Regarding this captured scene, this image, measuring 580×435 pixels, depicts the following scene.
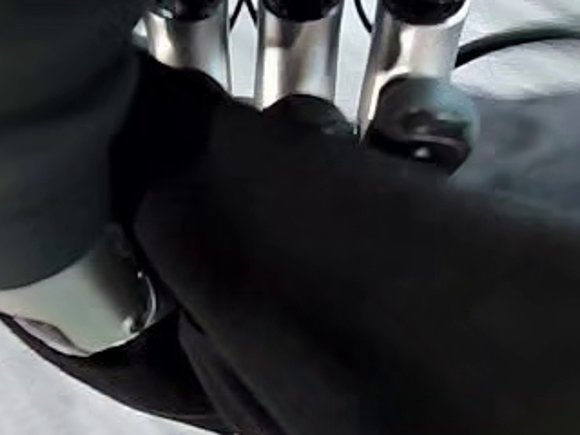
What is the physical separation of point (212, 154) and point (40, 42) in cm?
3.4

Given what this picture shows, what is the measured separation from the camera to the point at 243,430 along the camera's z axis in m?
0.10

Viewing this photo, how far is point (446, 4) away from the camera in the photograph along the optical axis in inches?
4.08

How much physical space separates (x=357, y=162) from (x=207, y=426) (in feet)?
0.27

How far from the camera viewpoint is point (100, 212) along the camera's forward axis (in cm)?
7.8

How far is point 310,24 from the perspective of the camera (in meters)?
0.13

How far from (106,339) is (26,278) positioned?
1.9 cm

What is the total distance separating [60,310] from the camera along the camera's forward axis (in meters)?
0.08

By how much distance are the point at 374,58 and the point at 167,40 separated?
0.05m

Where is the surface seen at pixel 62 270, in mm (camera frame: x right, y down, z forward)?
(-34, 8, 79)

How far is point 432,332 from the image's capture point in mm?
76

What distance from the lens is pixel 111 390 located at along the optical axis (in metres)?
0.12

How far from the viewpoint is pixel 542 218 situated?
0.273ft

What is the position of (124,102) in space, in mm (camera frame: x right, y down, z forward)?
(-21, -14, 69)

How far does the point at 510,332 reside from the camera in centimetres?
7.6

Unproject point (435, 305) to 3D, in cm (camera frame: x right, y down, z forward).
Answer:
(2.0, 1.2, 7.7)

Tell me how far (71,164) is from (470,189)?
0.06 metres

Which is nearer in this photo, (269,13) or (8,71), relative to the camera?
(8,71)

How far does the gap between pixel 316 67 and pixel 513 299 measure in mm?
78
